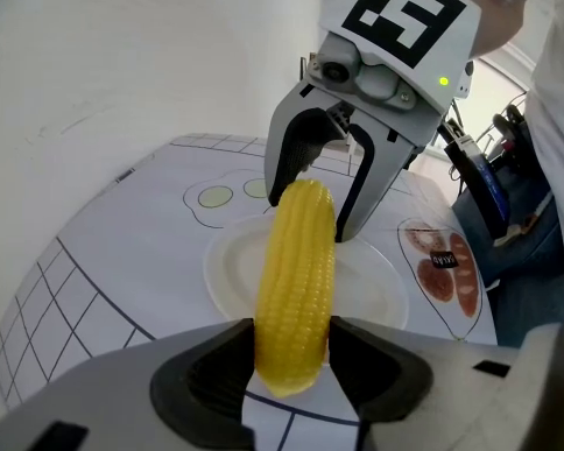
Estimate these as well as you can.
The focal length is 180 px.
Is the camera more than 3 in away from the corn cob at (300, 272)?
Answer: yes
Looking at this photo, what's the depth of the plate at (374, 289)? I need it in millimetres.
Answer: 136 mm
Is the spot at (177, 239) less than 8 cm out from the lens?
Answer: no
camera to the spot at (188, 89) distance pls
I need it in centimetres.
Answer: 35.8 cm
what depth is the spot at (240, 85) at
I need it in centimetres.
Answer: 56.2 cm
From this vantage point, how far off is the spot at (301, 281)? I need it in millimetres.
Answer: 96 mm
